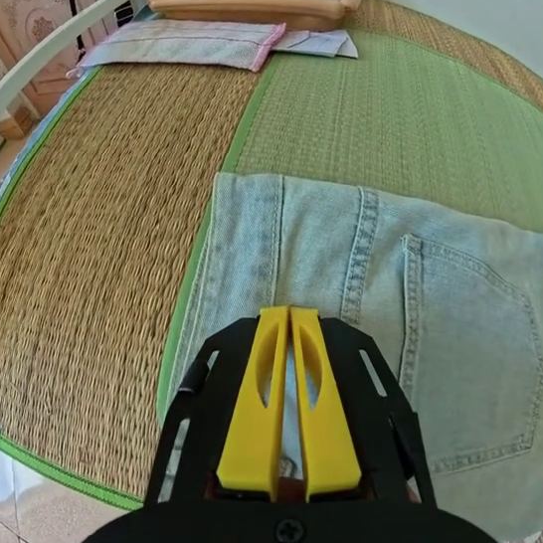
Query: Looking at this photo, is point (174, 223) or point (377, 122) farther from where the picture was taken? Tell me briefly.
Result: It's point (377, 122).
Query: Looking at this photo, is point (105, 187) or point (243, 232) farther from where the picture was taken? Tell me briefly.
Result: It's point (105, 187).
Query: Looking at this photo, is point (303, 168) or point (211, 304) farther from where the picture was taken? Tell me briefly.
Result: It's point (303, 168).
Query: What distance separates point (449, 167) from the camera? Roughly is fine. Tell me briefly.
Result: Looks like 29 cm.
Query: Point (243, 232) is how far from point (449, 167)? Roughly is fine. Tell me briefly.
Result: That's roughly 26 cm.
